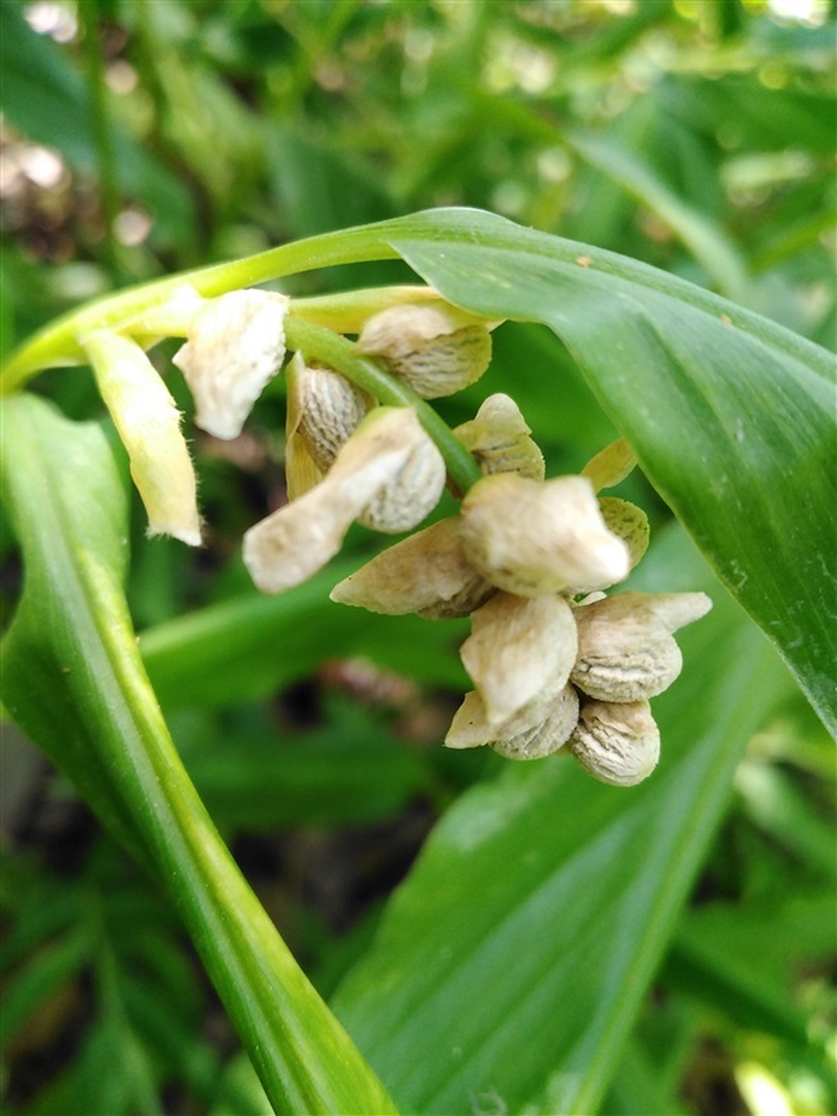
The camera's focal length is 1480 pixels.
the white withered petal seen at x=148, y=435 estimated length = 2.0 centimetres
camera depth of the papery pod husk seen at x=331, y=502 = 10.7 centimetres
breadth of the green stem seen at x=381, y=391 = 0.2 centimetres
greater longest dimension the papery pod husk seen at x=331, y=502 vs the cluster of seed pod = the cluster of seed pod
